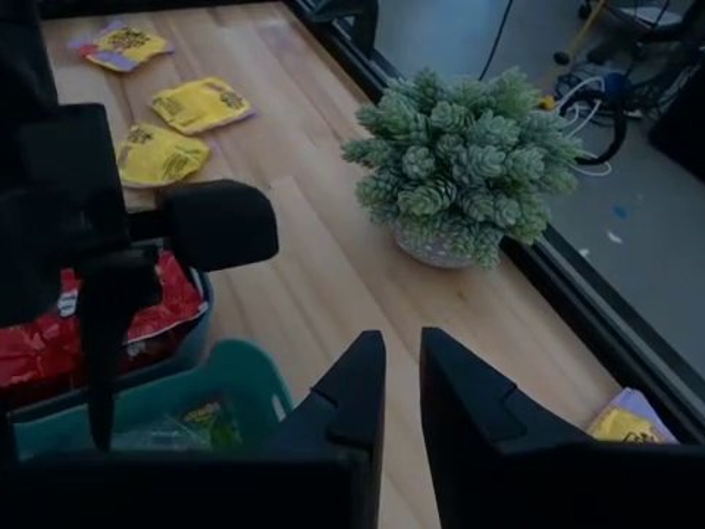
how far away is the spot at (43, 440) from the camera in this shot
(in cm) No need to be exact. approximately 23 centimeters
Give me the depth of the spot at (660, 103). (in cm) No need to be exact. approximately 236 centimeters
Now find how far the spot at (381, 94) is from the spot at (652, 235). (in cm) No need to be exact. approximately 164 centimeters
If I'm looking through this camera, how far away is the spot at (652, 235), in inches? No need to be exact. approximately 69 inches
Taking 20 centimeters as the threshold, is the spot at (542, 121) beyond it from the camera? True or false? true
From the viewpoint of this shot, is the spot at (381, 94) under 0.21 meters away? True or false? false
